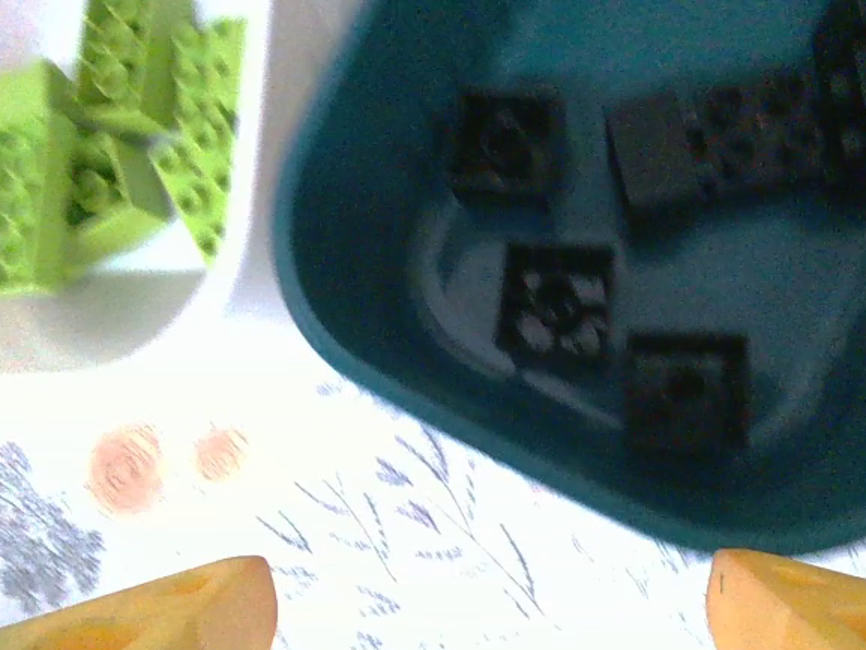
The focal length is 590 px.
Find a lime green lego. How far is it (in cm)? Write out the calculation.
Pixel: (125, 83)
Opposite edges: (81, 57), (172, 70)
Span in pixels = sqrt((172 - 81)^2 + (70 - 57)^2) = 92 px
Physical span ≈ 3.4 cm
Distance = focal length * physical span / span in pixels = 590 * 3.4 / 92 = 21.8 cm
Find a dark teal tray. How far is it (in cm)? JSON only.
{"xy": [845, 296], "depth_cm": 17.1}
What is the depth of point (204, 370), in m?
0.220
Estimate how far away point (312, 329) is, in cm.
13.9
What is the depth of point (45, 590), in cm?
22.3
